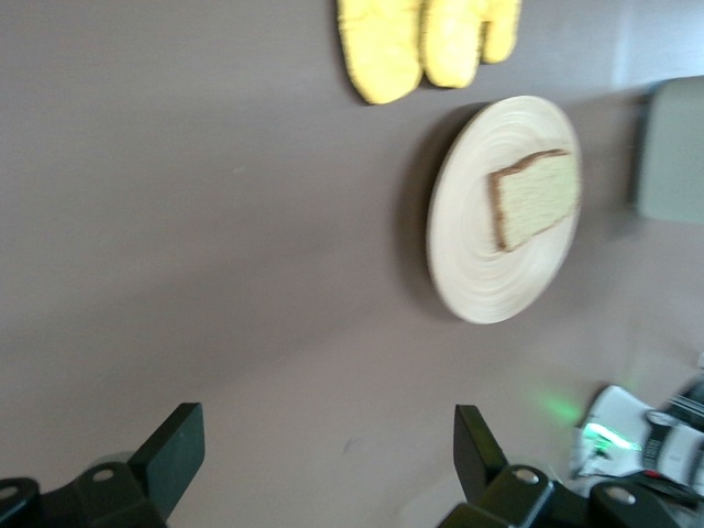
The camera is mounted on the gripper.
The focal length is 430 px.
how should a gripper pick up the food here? gently by its edges, without squashing it
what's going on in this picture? a camera looks past dark gripper jaws at a grey surface with a slice of bread on a pale round plate, a yellow padded item that looks like a mitt or glove, a grey-green object at the edge, and part of a white and black device with a green light.
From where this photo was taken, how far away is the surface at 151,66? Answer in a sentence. Measured from the camera, the surface at 151,66 is 32.8 cm away.
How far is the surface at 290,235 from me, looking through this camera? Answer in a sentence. The range from the camera to the surface at 290,235 is 43.3 cm.
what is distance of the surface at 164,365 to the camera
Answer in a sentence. Seen from the camera, the surface at 164,365 lies at a depth of 39.1 cm.
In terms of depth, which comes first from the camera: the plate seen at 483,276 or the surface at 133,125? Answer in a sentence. Weighing the plate seen at 483,276 against the surface at 133,125 for camera distance, the nearer is the surface at 133,125.
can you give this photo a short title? bread slice on a plate
